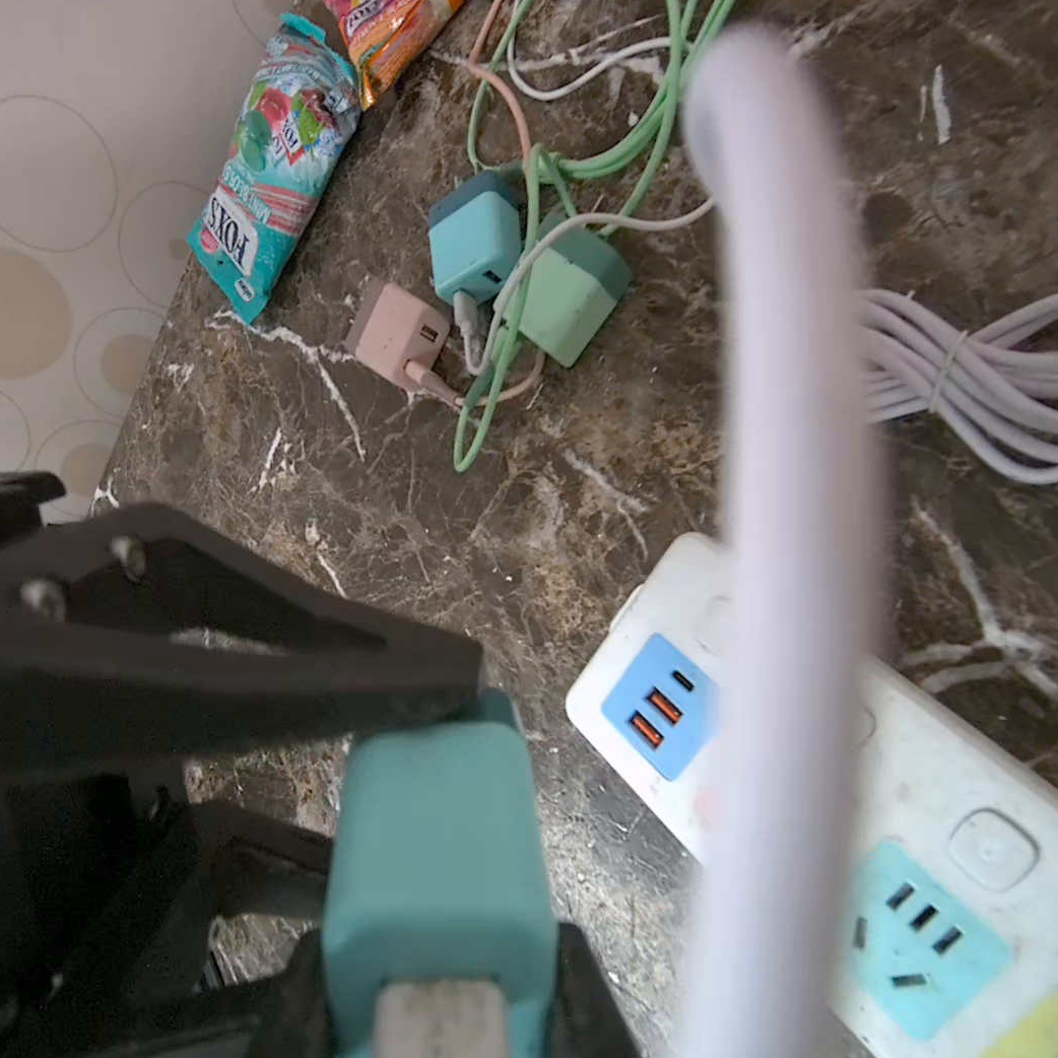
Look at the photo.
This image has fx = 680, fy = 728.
Q: How far back from the lens is the teal cube-shaped plastic plug at <475, 219> (centimeters)? Digits only.
A: 31.9
Q: The teal cube-shaped plastic plug at <475, 219>: how wide (centimeters)? Digits only.
A: 4.6
